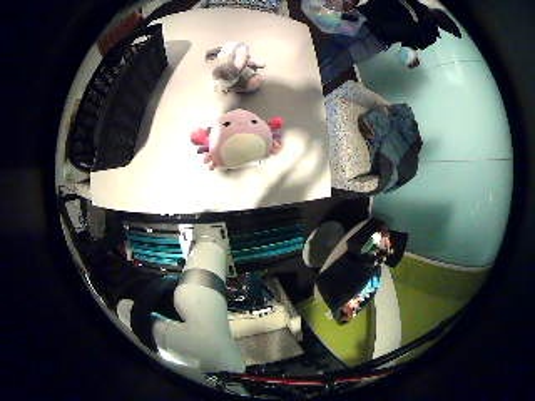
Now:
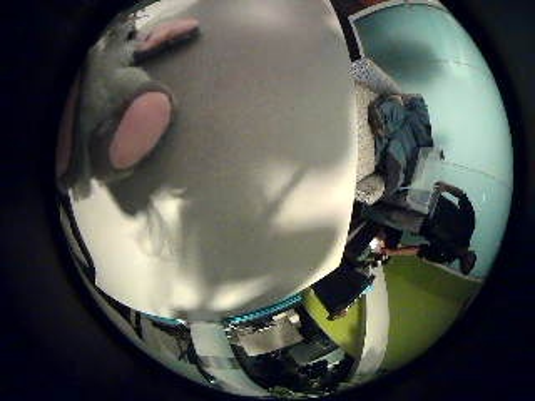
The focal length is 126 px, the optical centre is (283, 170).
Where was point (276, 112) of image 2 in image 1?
[288, 92]
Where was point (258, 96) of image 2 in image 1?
[283, 87]
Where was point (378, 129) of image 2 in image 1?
[368, 134]
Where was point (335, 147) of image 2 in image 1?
[312, 108]
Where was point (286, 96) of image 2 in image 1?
[292, 89]
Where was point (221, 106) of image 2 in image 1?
[273, 88]
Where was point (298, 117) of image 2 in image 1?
[296, 95]
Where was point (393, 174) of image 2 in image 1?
[386, 170]
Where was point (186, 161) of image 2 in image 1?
[261, 98]
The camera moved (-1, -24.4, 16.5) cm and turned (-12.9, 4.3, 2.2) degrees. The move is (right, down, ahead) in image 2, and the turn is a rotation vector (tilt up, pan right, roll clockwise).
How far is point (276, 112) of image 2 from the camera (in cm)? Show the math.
In image 1: (288, 92)
Lens distortion: too large to triangulate
Depth ≈ 10.9 cm
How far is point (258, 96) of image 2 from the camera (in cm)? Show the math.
In image 1: (283, 87)
Lens distortion: too large to triangulate
Depth ≈ 9.8 cm
